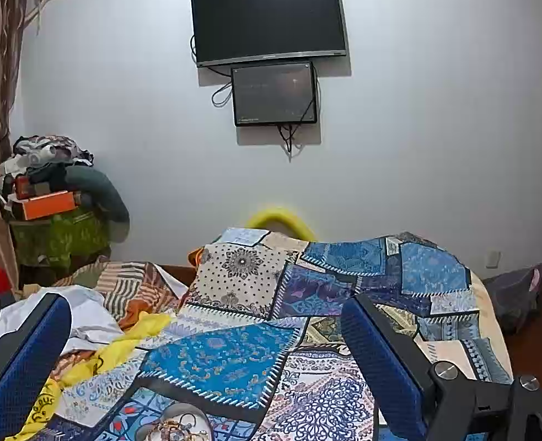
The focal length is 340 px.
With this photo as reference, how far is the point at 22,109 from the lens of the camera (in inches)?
71.87

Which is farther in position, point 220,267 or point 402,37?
point 402,37

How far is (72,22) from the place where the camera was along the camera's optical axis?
1.623 m

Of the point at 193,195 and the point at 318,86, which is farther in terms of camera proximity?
the point at 193,195

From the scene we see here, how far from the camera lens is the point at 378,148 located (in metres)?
1.584

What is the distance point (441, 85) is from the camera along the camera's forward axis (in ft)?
4.716

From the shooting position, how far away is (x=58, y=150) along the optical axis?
5.192 ft

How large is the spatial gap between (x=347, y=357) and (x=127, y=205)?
1.697 meters

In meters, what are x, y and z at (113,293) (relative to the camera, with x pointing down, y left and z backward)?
(0.283, 0.586, -1.170)

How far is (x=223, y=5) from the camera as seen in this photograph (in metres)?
1.434

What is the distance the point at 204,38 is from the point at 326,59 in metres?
0.611

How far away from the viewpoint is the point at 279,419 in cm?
38.8

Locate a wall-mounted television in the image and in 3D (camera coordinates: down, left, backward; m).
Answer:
[269,17], at (-0.956, -0.032, -1.424)

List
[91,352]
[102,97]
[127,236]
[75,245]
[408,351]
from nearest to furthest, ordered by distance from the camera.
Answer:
[408,351]
[91,352]
[75,245]
[102,97]
[127,236]

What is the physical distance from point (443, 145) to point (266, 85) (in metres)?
0.926

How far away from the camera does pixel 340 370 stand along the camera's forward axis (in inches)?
18.74

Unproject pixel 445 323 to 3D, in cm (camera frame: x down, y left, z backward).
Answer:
(23.3, -41.3, -68.9)

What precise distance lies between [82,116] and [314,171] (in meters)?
1.412
